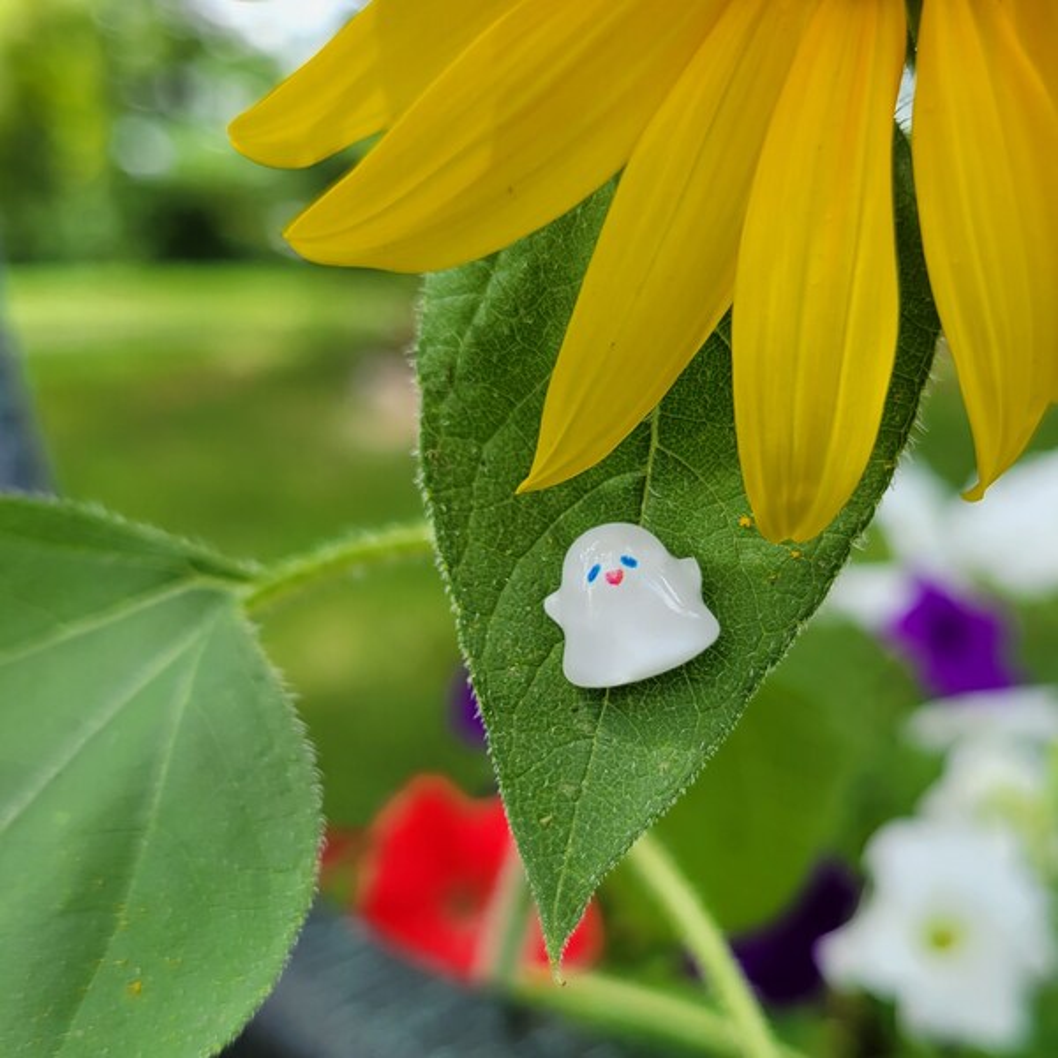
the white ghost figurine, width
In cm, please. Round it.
2 centimeters
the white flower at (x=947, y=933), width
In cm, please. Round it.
5 centimeters
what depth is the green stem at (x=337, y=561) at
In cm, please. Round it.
33 centimeters
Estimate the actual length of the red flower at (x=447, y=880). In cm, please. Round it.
6 centimeters
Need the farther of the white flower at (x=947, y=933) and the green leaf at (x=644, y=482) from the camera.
the white flower
